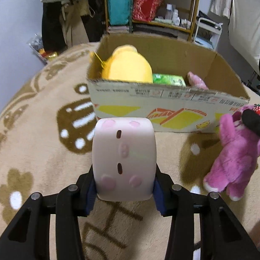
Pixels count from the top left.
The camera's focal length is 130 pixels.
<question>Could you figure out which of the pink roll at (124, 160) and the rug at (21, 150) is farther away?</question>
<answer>rug</answer>
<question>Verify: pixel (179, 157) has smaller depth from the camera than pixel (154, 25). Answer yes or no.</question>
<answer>Yes.</answer>
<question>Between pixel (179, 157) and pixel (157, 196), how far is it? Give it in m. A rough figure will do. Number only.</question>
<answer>0.13</answer>
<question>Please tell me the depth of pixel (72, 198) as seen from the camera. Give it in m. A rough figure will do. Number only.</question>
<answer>0.06</answer>
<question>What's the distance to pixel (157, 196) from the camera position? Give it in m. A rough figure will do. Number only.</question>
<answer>0.08</answer>
